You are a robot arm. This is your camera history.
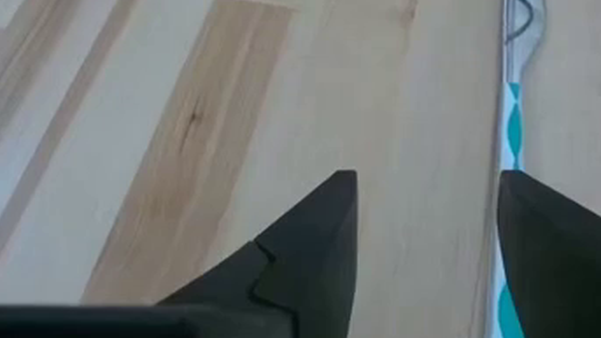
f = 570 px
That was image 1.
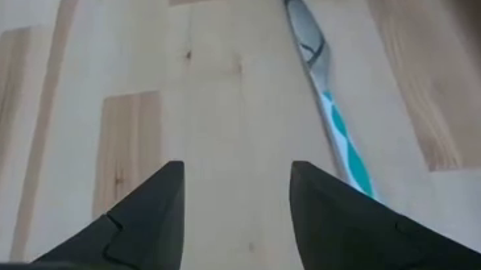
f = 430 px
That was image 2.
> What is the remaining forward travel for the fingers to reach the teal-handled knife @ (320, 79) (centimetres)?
Approx. 14.3 centimetres
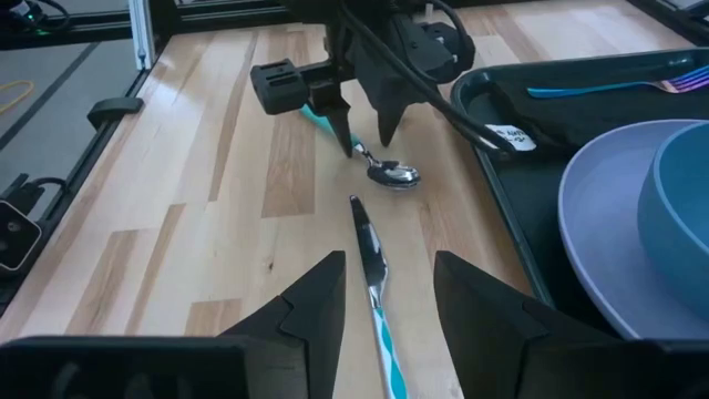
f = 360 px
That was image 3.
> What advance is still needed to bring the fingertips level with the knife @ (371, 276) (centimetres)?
Approx. 13.0 centimetres
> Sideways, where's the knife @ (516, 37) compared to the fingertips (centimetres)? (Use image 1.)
4.8 centimetres right
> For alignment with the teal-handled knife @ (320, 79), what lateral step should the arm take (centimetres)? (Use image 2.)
6.2 centimetres right
